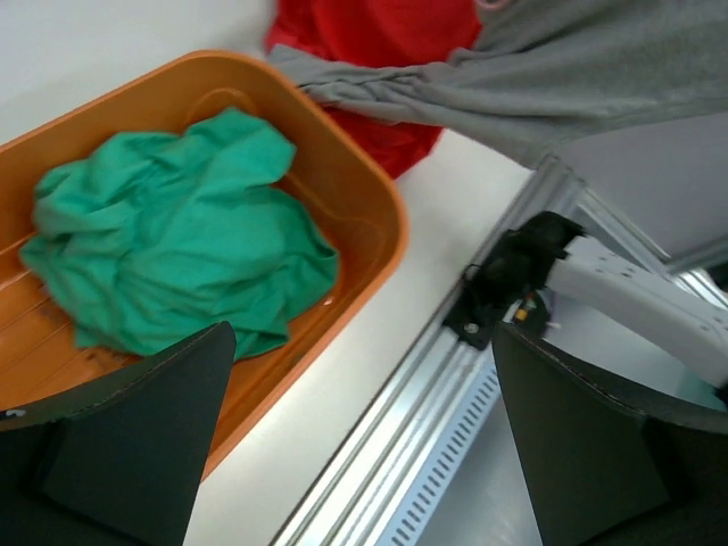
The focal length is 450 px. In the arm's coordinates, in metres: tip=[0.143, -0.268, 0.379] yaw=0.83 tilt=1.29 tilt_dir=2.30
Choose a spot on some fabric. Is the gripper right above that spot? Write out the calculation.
Fabric: pixel (167, 238)
Going straight down, the gripper lands at: (276, 402)
Gap right in the image: about -0.098 m
Gap up in the image: about 0.137 m
Image right, in the arm's axes = (cos(yaw), sin(yaw)) = (cos(0.83), sin(0.83)) = (0.675, 0.738)
Image up, in the arm's axes = (-sin(yaw), cos(yaw)) = (-0.738, 0.675)
Move = gap right * image right + gap up * image up = -0.098 * (0.675, 0.738) + 0.137 * (-0.738, 0.675) = (-0.167, 0.020) m
New position = tip + move = (0.143, -0.268) + (-0.167, 0.020) = (-0.024, -0.248) m
Length of the move = sqrt((-0.167)^2 + 0.020^2) = 0.168 m
Lined up (within 0.02 m)? 0.168 >= 0.02, so no
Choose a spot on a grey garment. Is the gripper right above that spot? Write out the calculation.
Grey garment: pixel (557, 73)
Going straight down, the gripper lands at: (276, 402)
Gap right in the image: about 0.205 m
Gap up in the image: about 0.268 m
Image right, in the arm's axes = (cos(yaw), sin(yaw)) = (cos(0.83), sin(0.83)) = (0.675, 0.738)
Image up, in the arm's axes = (-sin(yaw), cos(yaw)) = (-0.738, 0.675)
Move = gap right * image right + gap up * image up = 0.205 * (0.675, 0.738) + 0.268 * (-0.738, 0.675) = (-0.059, 0.332) m
New position = tip + move = (0.143, -0.268) + (-0.059, 0.332) = (0.084, 0.064) m
Length of the move = sqrt((-0.059)^2 + 0.332^2) = 0.337 m
Lined up (within 0.02 m)? 0.337 >= 0.02, so no
